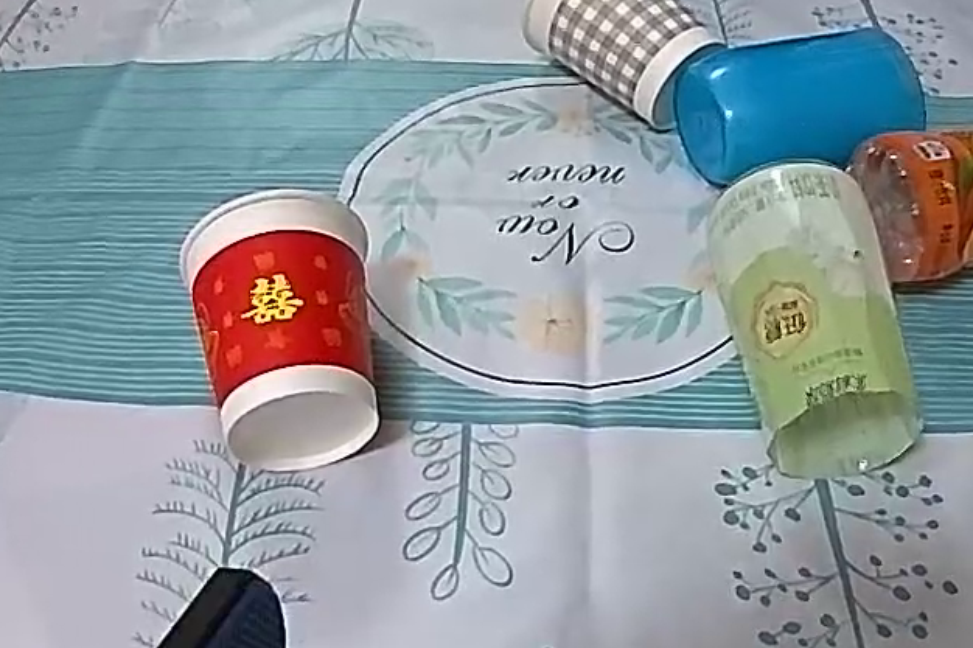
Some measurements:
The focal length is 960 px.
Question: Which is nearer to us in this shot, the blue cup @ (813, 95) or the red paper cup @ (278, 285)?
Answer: It's the red paper cup.

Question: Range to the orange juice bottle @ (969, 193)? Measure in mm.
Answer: I'd estimate 367 mm.

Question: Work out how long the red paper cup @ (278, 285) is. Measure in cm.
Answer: About 9.5 cm.

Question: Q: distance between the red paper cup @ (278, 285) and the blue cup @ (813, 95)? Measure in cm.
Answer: Approximately 24.1 cm.

